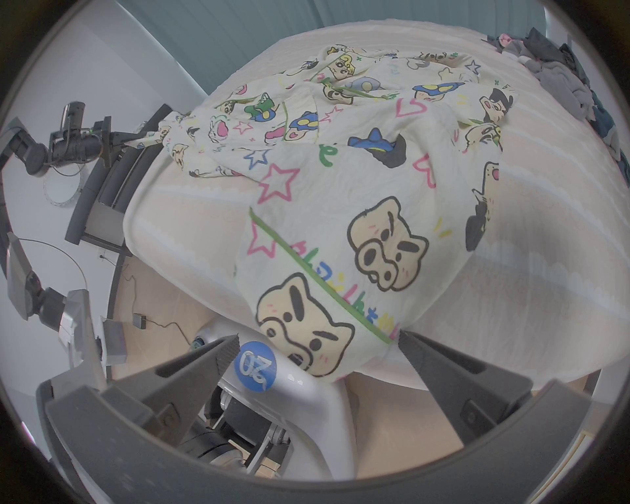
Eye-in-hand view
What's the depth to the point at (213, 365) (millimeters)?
60

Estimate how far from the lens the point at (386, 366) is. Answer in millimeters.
85

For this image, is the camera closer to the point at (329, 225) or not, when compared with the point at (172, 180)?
Yes

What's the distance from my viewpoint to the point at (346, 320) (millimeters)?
77

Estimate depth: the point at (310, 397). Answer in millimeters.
235

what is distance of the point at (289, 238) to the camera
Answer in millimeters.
87

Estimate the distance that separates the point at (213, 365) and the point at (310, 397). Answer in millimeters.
268

